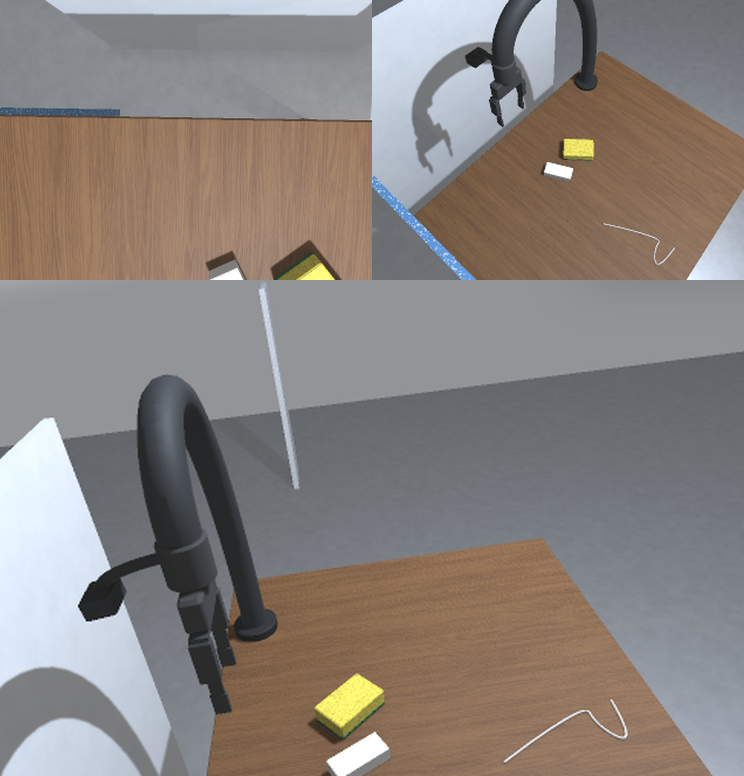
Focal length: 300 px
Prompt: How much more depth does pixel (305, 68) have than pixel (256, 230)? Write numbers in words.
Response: eight hundred fifty-six millimetres

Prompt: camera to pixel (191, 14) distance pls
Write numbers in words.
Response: eight hundred seventeen millimetres

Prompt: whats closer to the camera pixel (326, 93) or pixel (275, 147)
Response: pixel (275, 147)

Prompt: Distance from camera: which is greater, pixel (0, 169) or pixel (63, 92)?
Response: pixel (63, 92)

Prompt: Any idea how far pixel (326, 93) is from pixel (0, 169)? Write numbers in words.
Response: one thousand two hundred thirty millimetres

